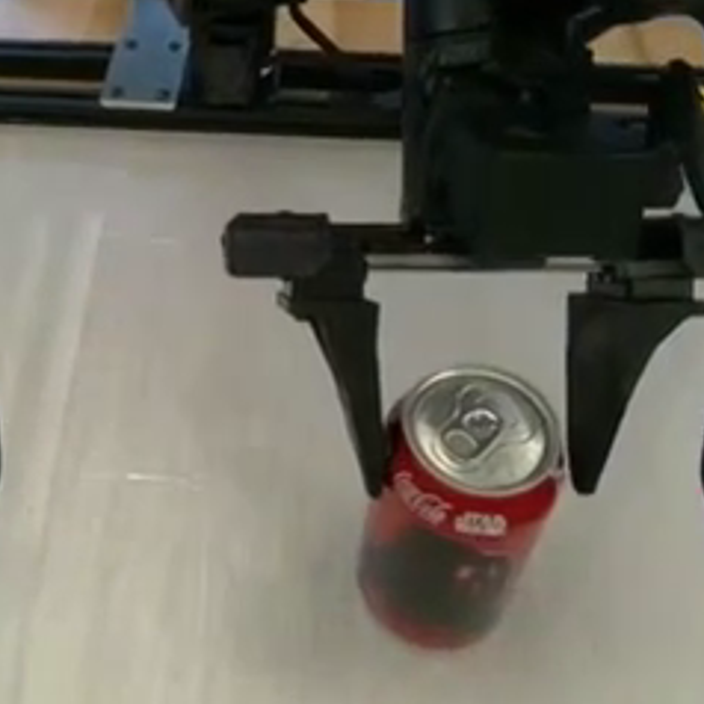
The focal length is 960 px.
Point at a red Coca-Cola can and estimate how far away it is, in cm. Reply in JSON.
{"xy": [462, 507], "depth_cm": 32.1}
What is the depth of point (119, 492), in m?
0.448
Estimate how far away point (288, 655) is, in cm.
39.6
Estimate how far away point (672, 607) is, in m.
0.407
